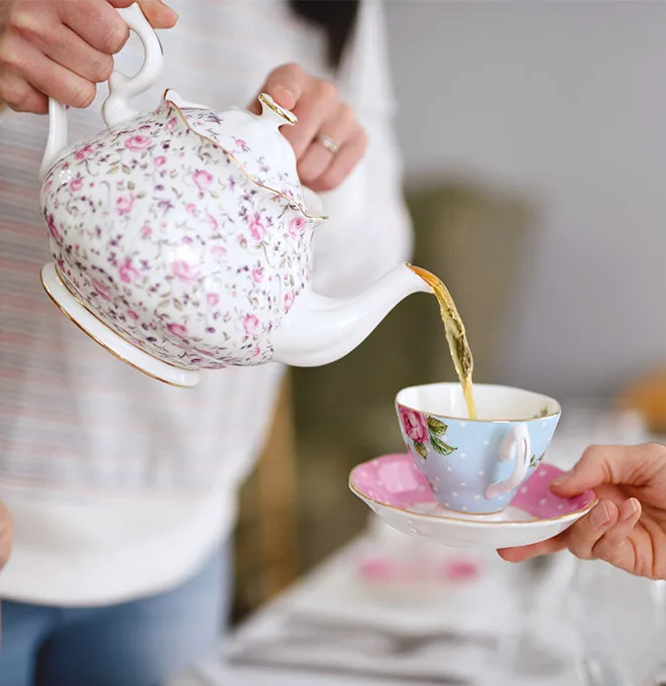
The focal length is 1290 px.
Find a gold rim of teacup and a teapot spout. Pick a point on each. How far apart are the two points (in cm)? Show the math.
Gold rim of teacup: pixel (479, 420), depth ≈ 72.7 cm
Teapot spout: pixel (340, 320), depth ≈ 74.1 cm
Difference across the image ≈ 9.7 cm
Depth difference = 74.1 - 72.7 = 1.4 cm
Distance = sqrt(difference across the image^2 + depth difference^2) = sqrt(9.7^2 + 1.4^2) = 9.8 cm
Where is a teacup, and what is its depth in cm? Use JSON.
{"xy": [478, 442], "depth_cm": 73.3}
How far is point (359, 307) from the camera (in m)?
0.747
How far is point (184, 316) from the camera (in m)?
0.685
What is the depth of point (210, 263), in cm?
67.8
